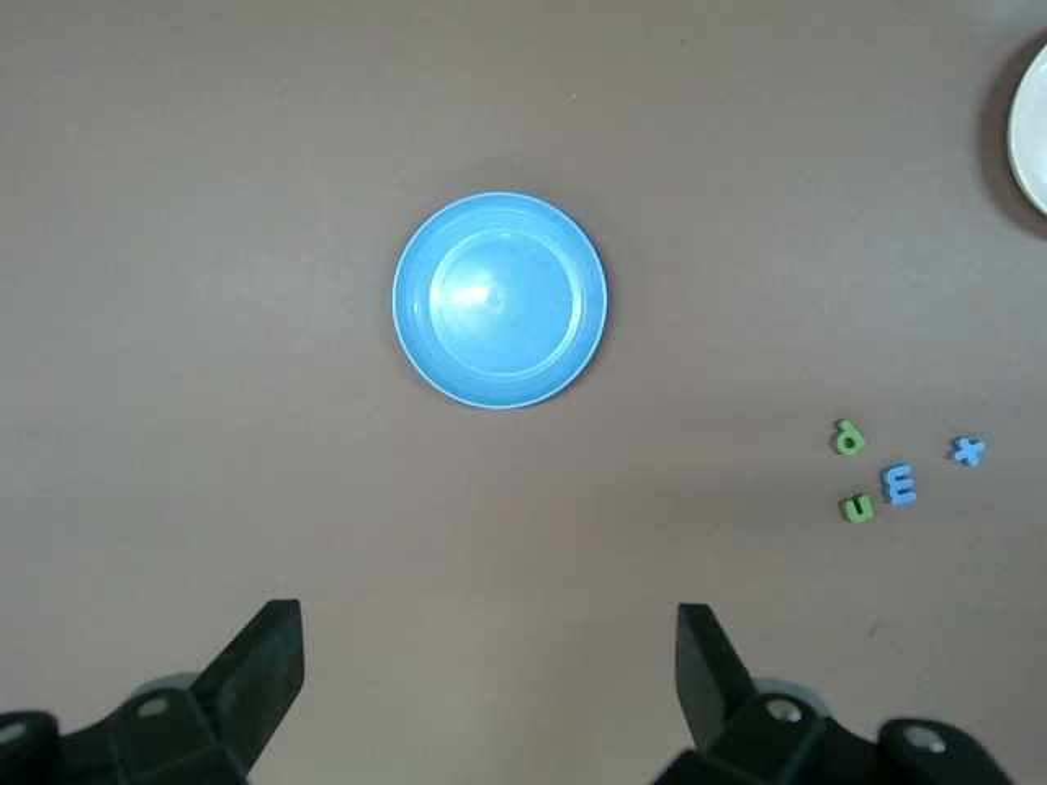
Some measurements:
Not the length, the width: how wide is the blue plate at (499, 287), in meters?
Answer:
around 0.199 meters
